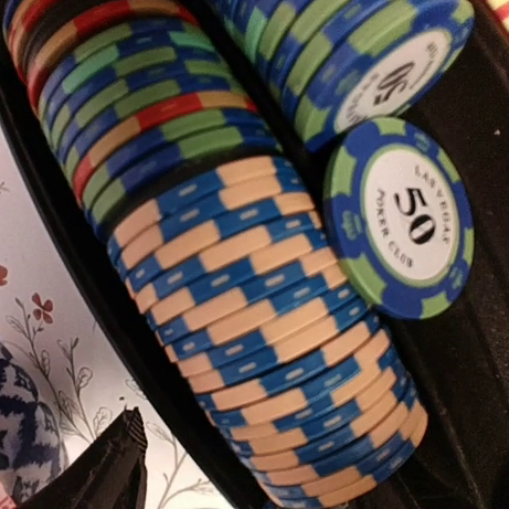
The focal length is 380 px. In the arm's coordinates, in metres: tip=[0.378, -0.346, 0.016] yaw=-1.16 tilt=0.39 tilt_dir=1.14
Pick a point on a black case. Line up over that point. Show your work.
Black case: pixel (506, 366)
Spot straight below the gripper: (245, 429)
Gap right in the picture ≈ 0.069 m
Gap up in the picture ≈ 0.020 m
Picture right, in the arm's axes = (cos(yaw), sin(yaw)) = (cos(-1.16), sin(-1.16)) = (0.399, -0.917)
Picture up, in the arm's axes = (-sin(yaw), cos(yaw)) = (0.917, 0.399)
Move = gap right × picture right + gap up × picture up = 0.069 × (0.399, -0.917) + 0.020 × (0.917, 0.399) = (0.046, -0.055) m
New position = tip + move = (0.378, -0.346) + (0.046, -0.055) = (0.424, -0.401) m
Distance to move = √(0.046² + (-0.055)²) = 0.072 m
Lined up to begin with (within 0.02 m)? 0.072 ≥ 0.02, so no
